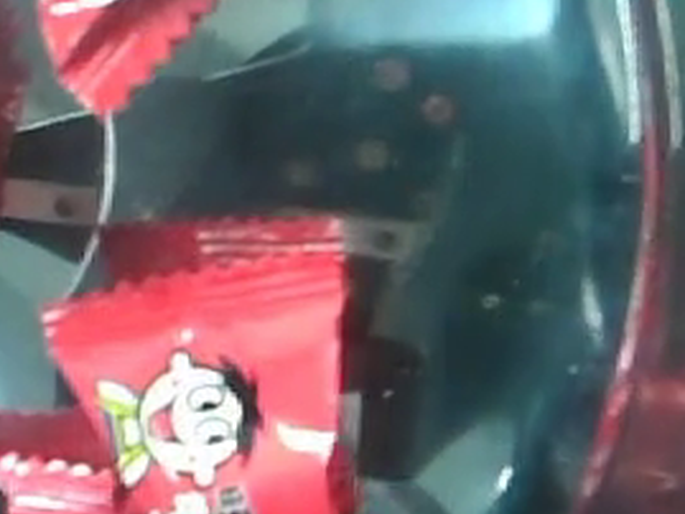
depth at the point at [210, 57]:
5 inches.
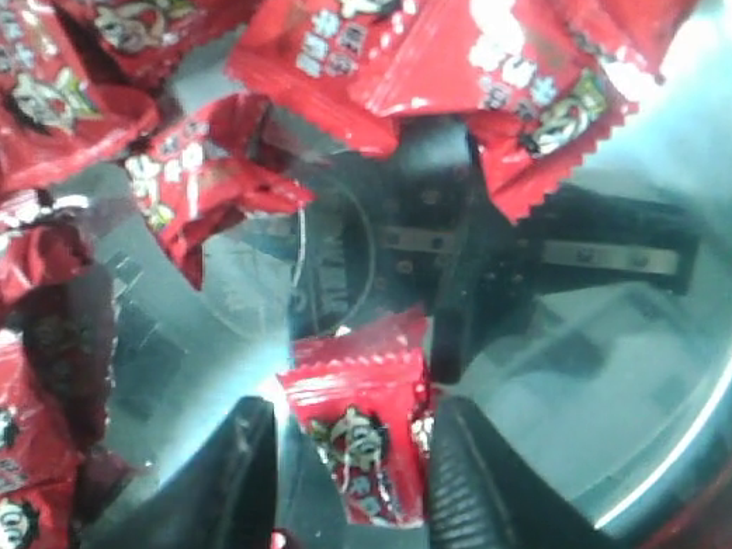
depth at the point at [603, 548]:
3 inches.
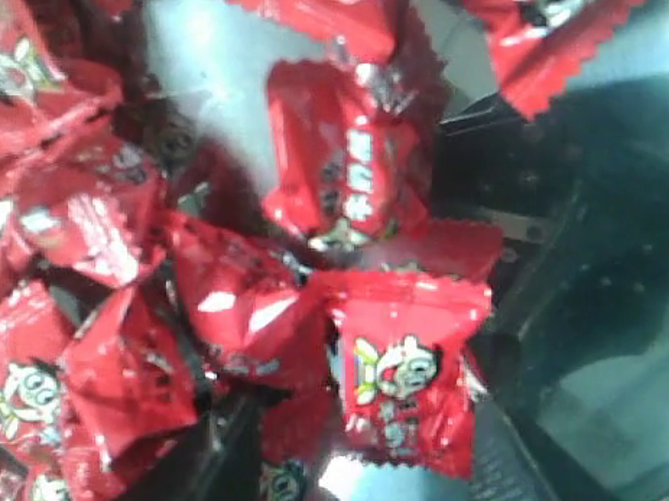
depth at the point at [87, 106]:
5 inches.
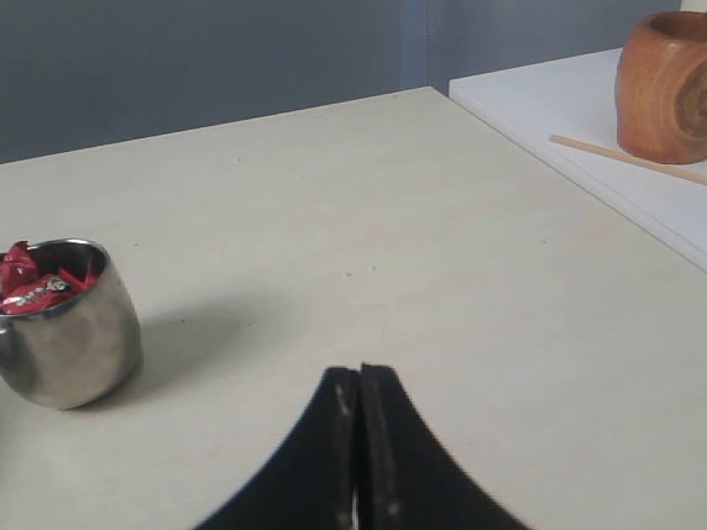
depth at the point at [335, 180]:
21 inches.
